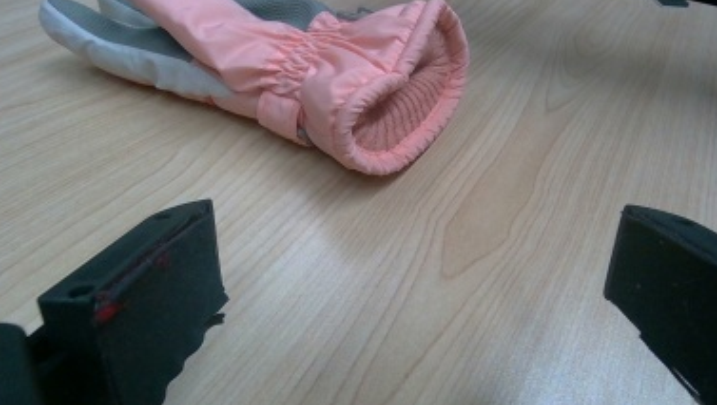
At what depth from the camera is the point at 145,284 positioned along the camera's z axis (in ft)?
0.221

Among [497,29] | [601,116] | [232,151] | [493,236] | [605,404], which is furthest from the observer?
[497,29]

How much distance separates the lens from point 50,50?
0.251 meters

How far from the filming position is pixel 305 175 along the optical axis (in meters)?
0.181

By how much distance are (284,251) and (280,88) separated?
0.071m

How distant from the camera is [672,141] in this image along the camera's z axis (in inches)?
8.05

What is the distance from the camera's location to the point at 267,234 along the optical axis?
0.159 meters

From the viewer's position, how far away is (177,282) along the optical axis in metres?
0.075

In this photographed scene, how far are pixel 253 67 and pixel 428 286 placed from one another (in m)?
0.116

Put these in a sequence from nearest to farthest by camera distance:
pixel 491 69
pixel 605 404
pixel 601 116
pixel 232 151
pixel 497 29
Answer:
pixel 605 404, pixel 232 151, pixel 601 116, pixel 491 69, pixel 497 29

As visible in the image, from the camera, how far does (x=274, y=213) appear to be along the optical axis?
0.166 m

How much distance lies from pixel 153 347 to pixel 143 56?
7.11 inches

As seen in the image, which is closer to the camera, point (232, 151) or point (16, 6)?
point (232, 151)

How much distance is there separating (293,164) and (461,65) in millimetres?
91

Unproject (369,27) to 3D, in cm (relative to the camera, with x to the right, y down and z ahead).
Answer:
(0.5, -7.4, 17.4)

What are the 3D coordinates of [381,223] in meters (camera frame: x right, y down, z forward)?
(0.009, 0.008, 0.163)

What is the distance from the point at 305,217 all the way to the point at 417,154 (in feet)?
0.191

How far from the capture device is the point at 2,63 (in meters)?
0.240

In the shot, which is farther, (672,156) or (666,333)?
(672,156)

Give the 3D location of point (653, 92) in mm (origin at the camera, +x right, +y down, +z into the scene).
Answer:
(175, -66, 237)

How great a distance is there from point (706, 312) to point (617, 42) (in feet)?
0.920

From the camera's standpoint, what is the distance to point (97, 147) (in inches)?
7.52

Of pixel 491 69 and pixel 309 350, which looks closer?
pixel 309 350
